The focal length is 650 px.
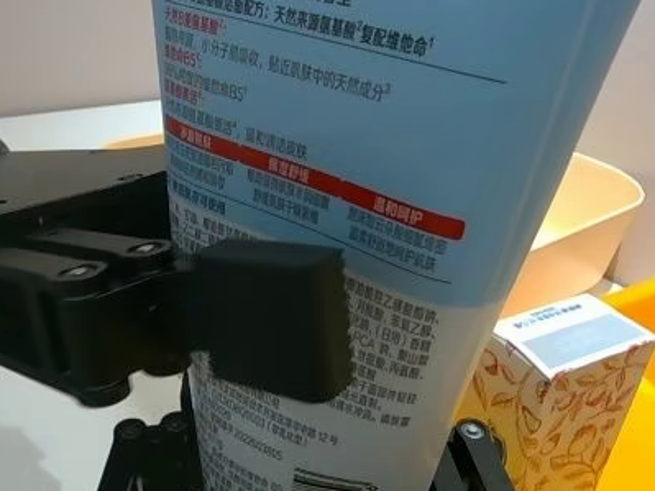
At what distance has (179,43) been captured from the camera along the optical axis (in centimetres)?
9.0

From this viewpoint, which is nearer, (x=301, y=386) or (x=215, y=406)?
(x=301, y=386)

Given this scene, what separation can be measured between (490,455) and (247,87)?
4.03 inches

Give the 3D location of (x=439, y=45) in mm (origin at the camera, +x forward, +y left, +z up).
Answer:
(76, -13, 23)

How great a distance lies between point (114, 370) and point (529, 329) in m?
0.20

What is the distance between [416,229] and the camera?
0.09 meters

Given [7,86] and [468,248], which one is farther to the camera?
[7,86]

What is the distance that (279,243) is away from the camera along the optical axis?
0.309 feet

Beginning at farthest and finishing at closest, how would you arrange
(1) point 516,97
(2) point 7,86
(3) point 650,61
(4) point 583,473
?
1. (2) point 7,86
2. (3) point 650,61
3. (4) point 583,473
4. (1) point 516,97

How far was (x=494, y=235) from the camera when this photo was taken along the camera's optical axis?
0.09m

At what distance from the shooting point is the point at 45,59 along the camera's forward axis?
66.0 cm

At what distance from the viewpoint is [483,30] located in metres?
0.07

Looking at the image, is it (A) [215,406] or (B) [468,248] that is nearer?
(B) [468,248]

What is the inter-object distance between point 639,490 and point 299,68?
0.33 meters

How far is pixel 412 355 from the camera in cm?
9.9

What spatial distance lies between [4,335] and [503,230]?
74mm

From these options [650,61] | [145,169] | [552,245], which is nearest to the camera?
[145,169]

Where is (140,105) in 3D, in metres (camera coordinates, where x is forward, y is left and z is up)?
(0.720, 0.214, 0.160)

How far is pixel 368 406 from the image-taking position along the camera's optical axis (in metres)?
0.11

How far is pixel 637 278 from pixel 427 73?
48.0cm

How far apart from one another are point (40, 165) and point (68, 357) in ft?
0.26

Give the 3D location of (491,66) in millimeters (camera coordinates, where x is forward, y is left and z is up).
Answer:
(75, -18, 20)

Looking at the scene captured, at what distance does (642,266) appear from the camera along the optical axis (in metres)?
0.50
